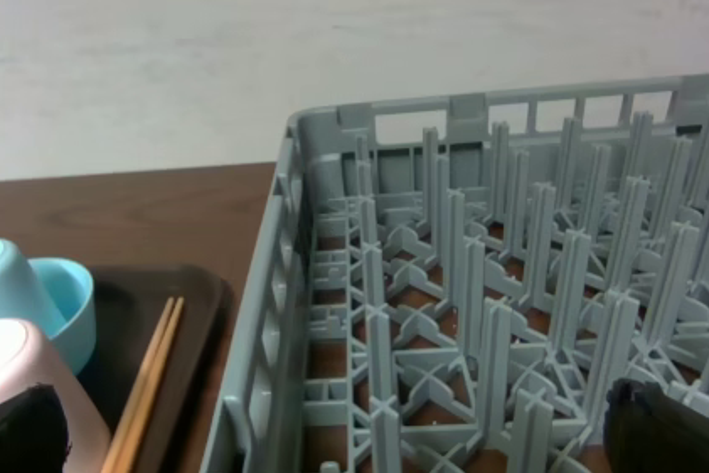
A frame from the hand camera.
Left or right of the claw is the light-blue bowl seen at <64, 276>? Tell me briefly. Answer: Relative to the gripper, the light-blue bowl seen at <64, 276> is on the left.
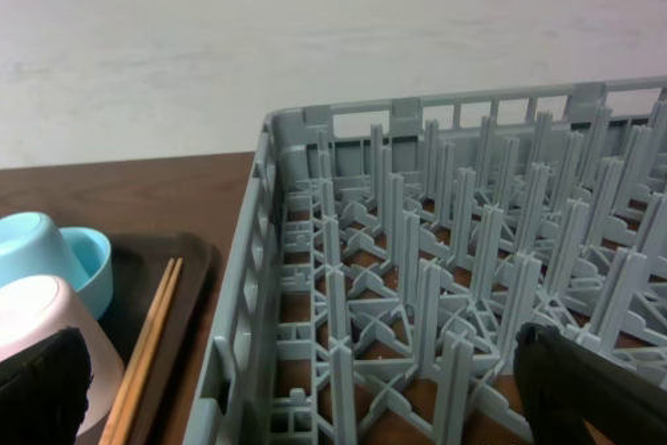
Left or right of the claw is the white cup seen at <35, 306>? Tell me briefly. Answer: Relative to the gripper, the white cup seen at <35, 306> is on the left.
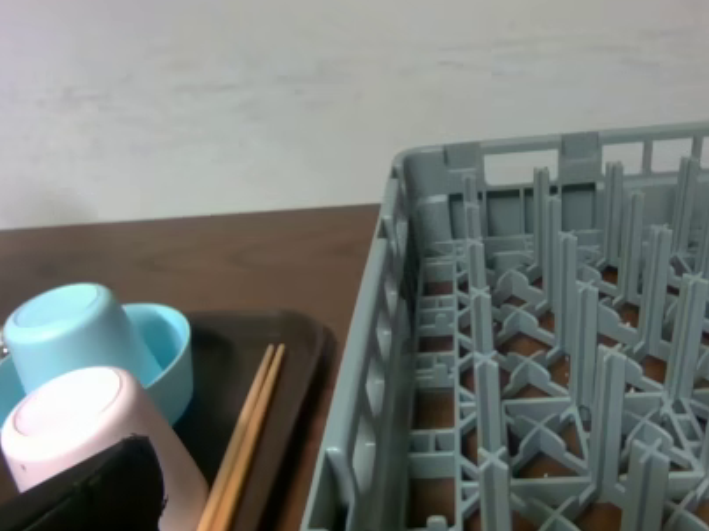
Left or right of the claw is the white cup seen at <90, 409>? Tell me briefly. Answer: Relative to the gripper, the white cup seen at <90, 409> is on the left.
